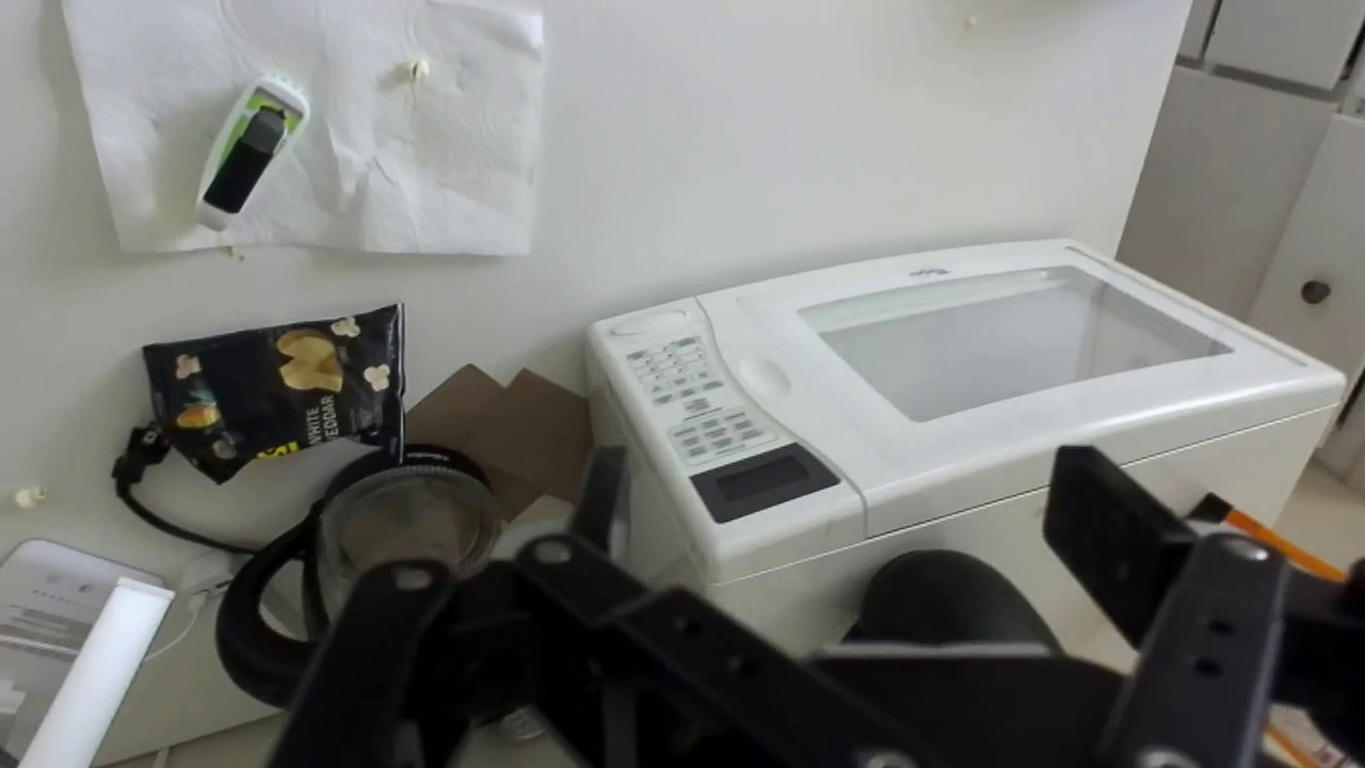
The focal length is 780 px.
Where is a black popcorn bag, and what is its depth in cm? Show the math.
Position in the image: (262, 390)
Endpoints: (272, 328), (292, 452)
Size in the image = √((292 − 272)² + (452 − 328)²) = 126 px
Real size ≈ 9.3 cm
Distance = focal length × real size / size in the image = 780 × 9.3 / 126 = 57.6 cm
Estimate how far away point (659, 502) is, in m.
0.52
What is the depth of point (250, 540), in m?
0.68
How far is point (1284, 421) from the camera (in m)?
0.58
